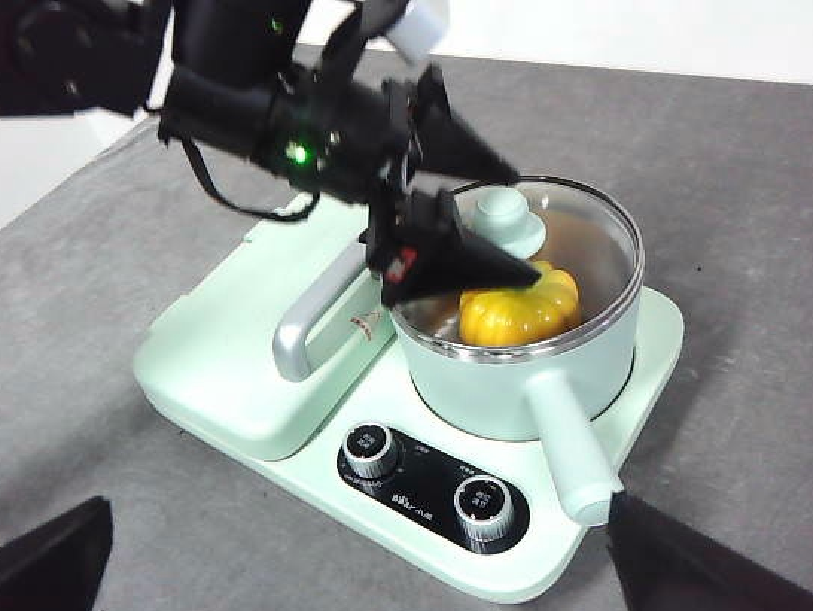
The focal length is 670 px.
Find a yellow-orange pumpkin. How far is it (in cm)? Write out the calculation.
Pixel: (518, 312)
Endpoints: (459, 335), (577, 285)
Apparent size = √((577 − 459)² + (335 − 285)²) = 128 px
True size ≈ 8.3 cm
Depth = focal length × true size ÷ apparent size = 670 × 8.3 ÷ 128 = 43.4 cm
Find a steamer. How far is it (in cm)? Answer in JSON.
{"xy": [511, 391], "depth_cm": 39.3}
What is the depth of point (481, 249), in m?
0.375
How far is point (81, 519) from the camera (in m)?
0.112
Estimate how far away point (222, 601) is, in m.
0.471
